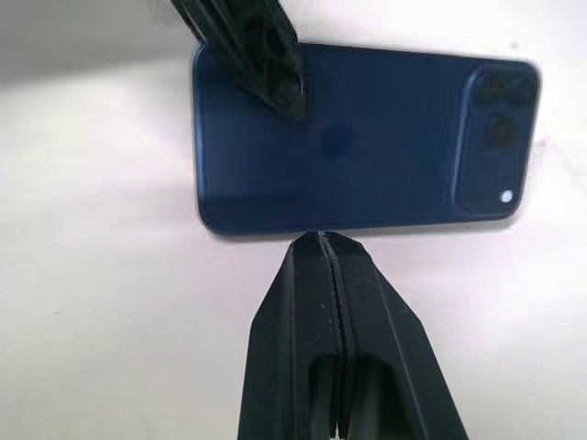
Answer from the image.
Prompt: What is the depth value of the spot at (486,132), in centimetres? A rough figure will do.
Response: 17 centimetres

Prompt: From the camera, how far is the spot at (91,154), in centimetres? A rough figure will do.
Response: 14 centimetres

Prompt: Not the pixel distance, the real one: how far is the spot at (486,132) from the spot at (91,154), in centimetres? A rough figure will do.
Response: 17 centimetres

